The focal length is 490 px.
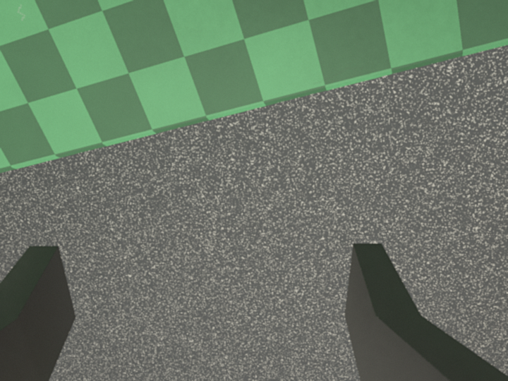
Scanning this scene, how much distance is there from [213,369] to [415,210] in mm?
791

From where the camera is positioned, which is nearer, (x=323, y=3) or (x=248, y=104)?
(x=323, y=3)

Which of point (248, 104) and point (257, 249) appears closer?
point (248, 104)

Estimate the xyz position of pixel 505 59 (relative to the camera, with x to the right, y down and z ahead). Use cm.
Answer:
(48.6, -25.3, 94.9)

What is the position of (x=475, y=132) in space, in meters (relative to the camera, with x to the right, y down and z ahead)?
(0.462, -0.120, 1.026)

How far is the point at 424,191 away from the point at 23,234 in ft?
3.471

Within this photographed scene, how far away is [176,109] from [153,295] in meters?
1.256

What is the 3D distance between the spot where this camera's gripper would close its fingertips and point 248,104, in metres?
0.103

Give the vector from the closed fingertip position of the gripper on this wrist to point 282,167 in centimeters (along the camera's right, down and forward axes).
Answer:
(7.7, -7.6, 101.8)

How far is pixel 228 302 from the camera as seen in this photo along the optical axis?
1.359 m

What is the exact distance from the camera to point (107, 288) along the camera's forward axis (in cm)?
140.4

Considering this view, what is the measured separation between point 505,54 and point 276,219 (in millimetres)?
602

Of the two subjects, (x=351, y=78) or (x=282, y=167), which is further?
(x=282, y=167)

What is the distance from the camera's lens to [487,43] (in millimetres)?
176

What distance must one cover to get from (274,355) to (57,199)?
0.748 metres

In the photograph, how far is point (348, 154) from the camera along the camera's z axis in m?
1.094

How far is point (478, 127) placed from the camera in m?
1.020

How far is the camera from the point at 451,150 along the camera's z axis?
1053 millimetres

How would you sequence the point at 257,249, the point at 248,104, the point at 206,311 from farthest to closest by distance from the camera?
1. the point at 206,311
2. the point at 257,249
3. the point at 248,104

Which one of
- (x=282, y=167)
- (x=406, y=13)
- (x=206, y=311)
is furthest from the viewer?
(x=206, y=311)

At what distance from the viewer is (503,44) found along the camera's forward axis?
0.177m

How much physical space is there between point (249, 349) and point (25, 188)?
763 mm

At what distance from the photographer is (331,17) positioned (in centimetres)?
18.0

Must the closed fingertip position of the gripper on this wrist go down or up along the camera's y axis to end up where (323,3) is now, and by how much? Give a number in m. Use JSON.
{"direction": "up", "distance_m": 0.089}

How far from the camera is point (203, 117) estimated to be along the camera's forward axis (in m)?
0.207

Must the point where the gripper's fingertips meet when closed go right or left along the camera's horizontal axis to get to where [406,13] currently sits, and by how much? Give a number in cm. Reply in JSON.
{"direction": "right", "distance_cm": 6.5}

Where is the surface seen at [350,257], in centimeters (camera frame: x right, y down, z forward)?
(24.0, 16.6, 122.4)
